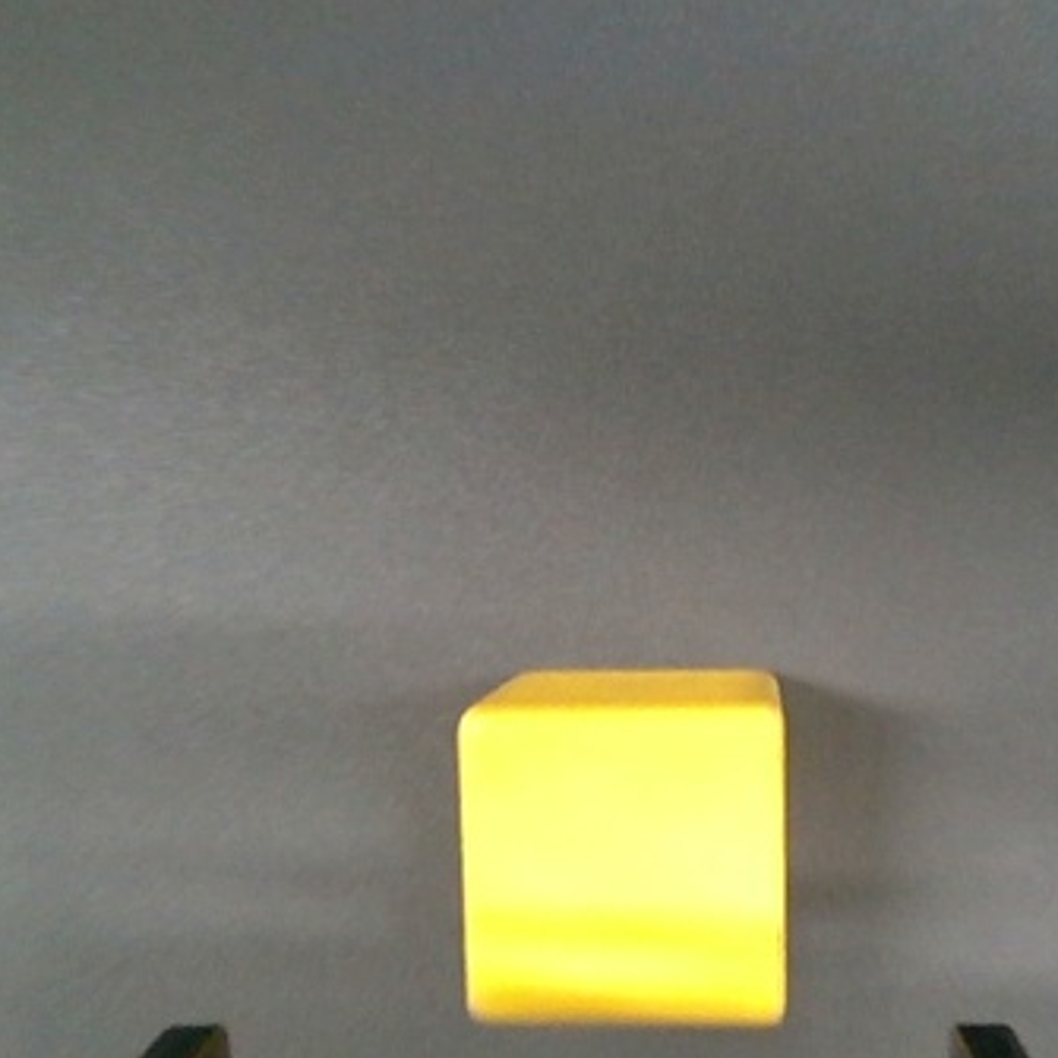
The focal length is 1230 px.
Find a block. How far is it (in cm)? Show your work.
Pixel: (623, 851)
Edges: (462, 847), (784, 847)
Apparent span = 784 - 462 = 322 px
Real span ≈ 5.0 cm
Distance = focal length · real span / apparent span = 1230 · 5.0 / 322 = 19.1 cm
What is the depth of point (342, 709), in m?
0.235
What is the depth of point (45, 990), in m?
0.244
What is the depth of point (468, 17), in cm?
22.2
